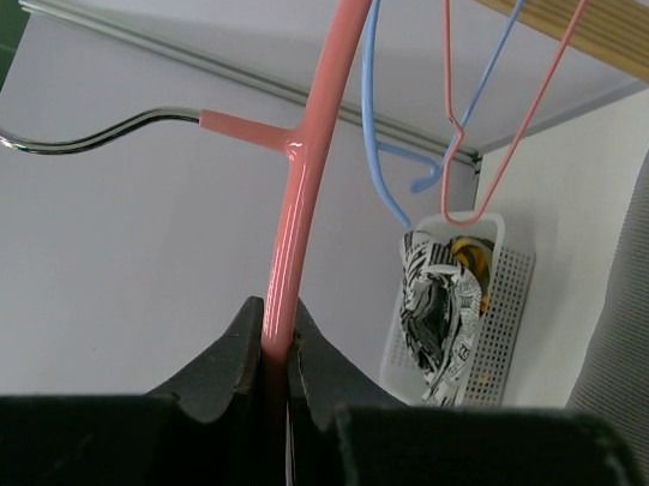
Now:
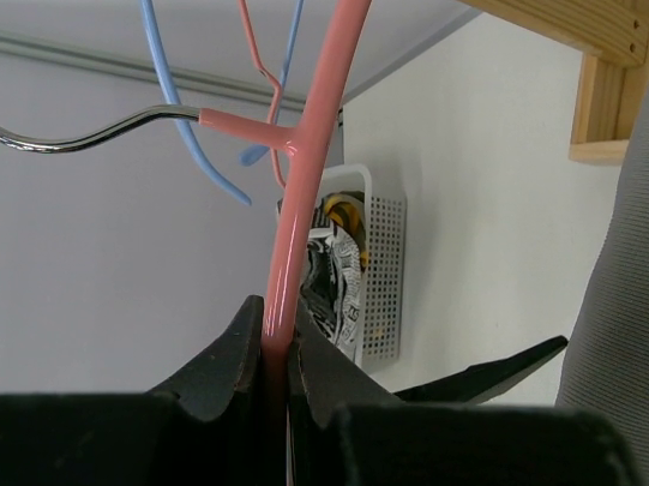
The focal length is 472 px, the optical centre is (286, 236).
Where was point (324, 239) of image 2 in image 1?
[450, 276]
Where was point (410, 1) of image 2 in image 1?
[577, 66]
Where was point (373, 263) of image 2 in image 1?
[491, 310]
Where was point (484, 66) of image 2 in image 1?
[646, 138]
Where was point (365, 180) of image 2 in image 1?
[498, 230]
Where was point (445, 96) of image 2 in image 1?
[597, 162]
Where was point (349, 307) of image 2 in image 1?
[461, 346]
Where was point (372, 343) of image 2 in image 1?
[475, 388]
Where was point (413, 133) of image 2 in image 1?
[554, 193]
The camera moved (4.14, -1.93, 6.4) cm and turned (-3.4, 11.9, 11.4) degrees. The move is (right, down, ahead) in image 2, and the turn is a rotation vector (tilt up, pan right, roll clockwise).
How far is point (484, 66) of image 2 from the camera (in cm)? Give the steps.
Same point in image 1: (646, 138)
Lens distortion: small
With the camera's turn undone = (646, 138) rotated by (3.4, -11.9, -11.4) degrees = (490, 68)
Shift in x = 490 - 484 = 6 px, too small to triangulate
Estimated depth ≈ 64.0 cm
